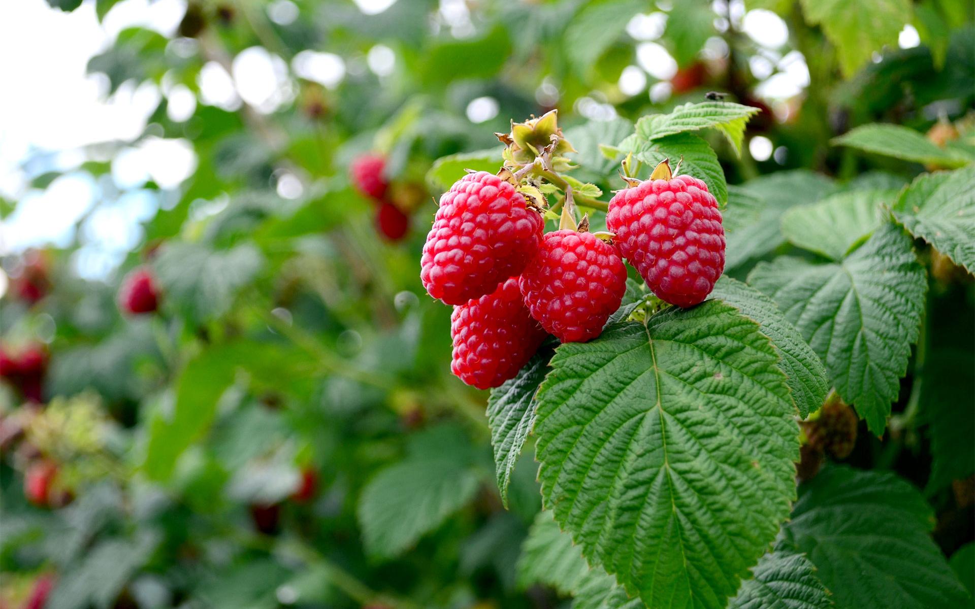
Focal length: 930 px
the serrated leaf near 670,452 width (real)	4.6 cm.
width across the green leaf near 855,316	3.4 cm.
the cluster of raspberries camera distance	15.7 cm.
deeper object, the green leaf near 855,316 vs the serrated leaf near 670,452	The green leaf.
